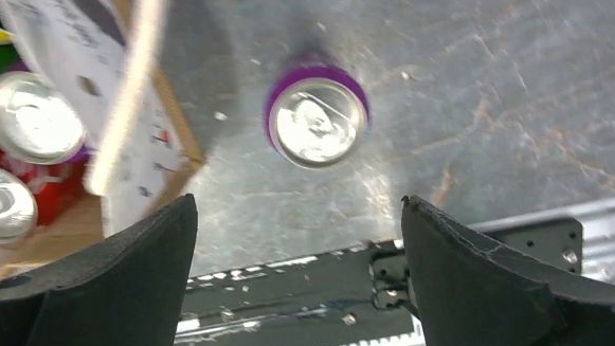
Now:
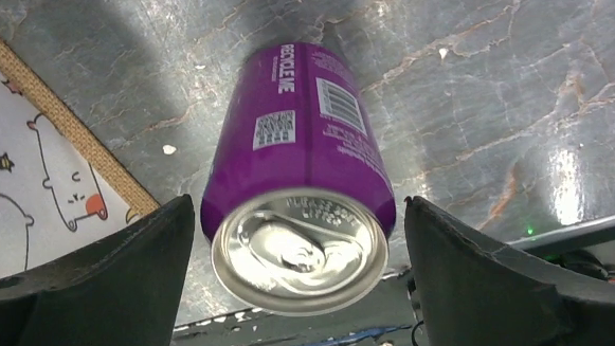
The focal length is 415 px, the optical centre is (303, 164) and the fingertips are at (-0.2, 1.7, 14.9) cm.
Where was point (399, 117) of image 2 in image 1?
[375, 116]
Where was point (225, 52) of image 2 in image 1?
[274, 54]
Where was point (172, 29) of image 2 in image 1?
[244, 34]
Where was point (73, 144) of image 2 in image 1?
[159, 95]
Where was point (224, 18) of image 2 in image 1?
[277, 33]
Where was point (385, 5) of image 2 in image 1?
[373, 41]
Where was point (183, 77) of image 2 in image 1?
[244, 67]
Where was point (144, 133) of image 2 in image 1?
[207, 101]
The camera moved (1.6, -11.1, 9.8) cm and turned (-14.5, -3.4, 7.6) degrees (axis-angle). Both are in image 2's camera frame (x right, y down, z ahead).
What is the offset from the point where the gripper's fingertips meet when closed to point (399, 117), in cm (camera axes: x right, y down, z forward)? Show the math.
Same point in image 1: (375, 116)
Lens distortion: small
Without the rotation = (375, 116) rotated by (14.5, 3.4, -7.6) degrees = (392, -9)
Disparity in y = -9 - 117 = -126 px
Pixels from centre = -9 - 164 = -173 px
Depth = (focal length * move down - pixels from centre * move ahead) / disparity = (415 * (-11.1) - (-173) * 9.8) / (-126) = (-4606.5 - (-1695.4)) / (-126) = -2911.1 / (-126) = 23.1 cm
Right of the camera = (x - centre x) * depth / focal length = (399 - 303) * 23.1 / 415 = 5.3 cm
Down from the camera = (y - centre y) * depth / focal length = (117 - 164) * 23.1 / 415 = -2.6 cm
From the fingertips = (right, down, depth) - fingertips = (5.3, -2.6, 23.1) - (-0.2, 1.7, 14.9) = (5.5, -4.3, 8.2) cm
Between the fingers? no
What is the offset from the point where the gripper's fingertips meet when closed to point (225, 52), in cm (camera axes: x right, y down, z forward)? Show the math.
Same point in image 1: (274, 54)
Lens distortion: small
Without the rotation = (274, 54) rotated by (14.5, 3.4, -7.6) degrees = (274, -64)
Disparity in y = -64 - 52 = -116 px
Pixels from centre = -64 - 164 = -228 px
Depth = (focal length * move down - pixels from centre * move ahead) / disparity = (415 * (-11.1) - (-228) * 9.8) / (-116) = (-4606.5 - (-2234.4)) / (-116) = -2372.1 / (-116) = 20.4 cm
Right of the camera = (x - centre x) * depth / focal length = (225 - 303) * 20.4 / 415 = -3.8 cm
Down from the camera = (y - centre y) * depth / focal length = (52 - 164) * 20.4 / 415 = -5.5 cm
From the fingertips = (right, down, depth) - fingertips = (-3.8, -5.5, 20.4) - (-0.2, 1.7, 14.9) = (-3.6, -7.2, 5.5) cm
Between the fingers? no
